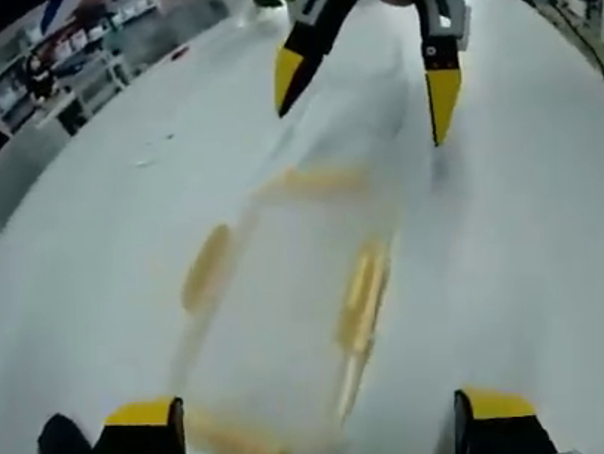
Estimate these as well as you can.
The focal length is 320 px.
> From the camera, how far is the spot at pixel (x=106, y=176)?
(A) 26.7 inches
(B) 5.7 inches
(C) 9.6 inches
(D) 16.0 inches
(D)
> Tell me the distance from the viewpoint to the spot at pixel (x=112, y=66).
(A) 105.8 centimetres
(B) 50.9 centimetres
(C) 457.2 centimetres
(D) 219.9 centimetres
(D)
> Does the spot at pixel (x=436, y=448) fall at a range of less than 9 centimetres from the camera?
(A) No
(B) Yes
(A)
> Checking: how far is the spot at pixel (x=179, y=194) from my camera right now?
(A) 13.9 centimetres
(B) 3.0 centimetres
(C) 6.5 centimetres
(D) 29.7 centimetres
(D)
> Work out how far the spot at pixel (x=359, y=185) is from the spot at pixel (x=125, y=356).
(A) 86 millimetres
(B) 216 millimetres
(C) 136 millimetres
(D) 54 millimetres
(B)
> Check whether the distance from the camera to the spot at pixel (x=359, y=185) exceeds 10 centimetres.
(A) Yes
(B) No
(A)
